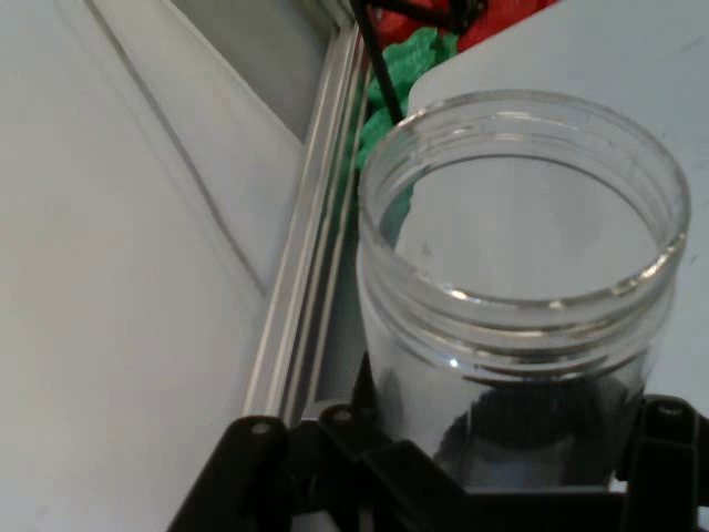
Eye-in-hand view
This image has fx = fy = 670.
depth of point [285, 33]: 1053 mm
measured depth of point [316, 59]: 1111 mm
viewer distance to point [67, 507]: 556 mm
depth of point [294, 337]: 718 mm
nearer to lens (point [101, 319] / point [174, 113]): point [101, 319]
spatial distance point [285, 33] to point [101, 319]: 603 mm
